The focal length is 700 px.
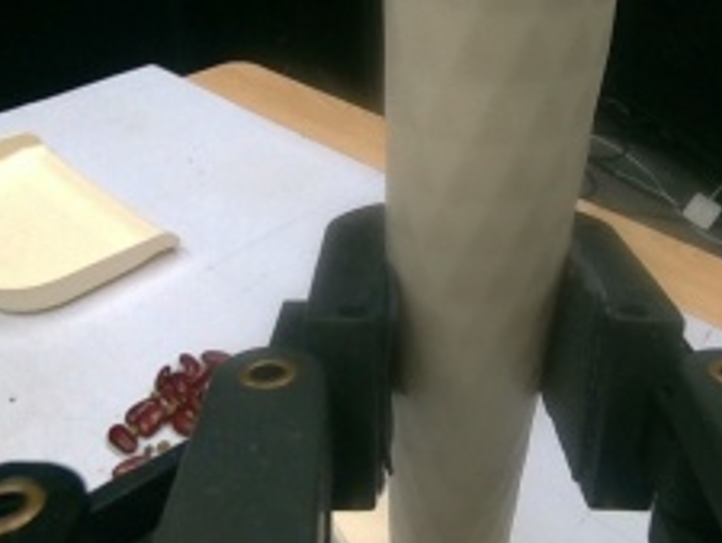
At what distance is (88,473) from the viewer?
0.300 meters

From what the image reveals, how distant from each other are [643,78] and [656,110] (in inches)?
3.70

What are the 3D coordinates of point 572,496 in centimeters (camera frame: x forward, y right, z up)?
(29.3, 9.0, -9.5)

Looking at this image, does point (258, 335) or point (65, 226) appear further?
point (65, 226)

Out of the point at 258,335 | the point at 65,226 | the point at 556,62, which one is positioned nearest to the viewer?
the point at 556,62

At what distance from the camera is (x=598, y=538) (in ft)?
0.910

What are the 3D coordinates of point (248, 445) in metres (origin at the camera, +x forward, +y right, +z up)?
(0.063, -0.010, -0.015)

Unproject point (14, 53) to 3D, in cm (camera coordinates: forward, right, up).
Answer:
(118.0, -57.4, 36.4)

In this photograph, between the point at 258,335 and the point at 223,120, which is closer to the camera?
the point at 258,335

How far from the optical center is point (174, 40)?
1.400 meters

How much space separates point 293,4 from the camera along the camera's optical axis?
1.543 metres

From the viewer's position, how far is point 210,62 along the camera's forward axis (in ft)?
4.825

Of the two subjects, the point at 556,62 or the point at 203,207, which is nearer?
the point at 556,62

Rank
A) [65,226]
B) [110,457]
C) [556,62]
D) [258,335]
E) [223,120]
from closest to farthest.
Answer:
1. [556,62]
2. [110,457]
3. [258,335]
4. [65,226]
5. [223,120]

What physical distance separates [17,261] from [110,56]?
1.024m

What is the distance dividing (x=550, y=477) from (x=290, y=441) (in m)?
0.264

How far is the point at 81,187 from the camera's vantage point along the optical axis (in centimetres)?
47.0

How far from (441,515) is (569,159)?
0.059 metres

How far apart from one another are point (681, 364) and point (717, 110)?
5.914 feet

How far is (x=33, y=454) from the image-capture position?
1.010ft

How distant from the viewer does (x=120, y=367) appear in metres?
0.346

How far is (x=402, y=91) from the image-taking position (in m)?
0.075

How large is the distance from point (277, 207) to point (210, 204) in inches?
1.73
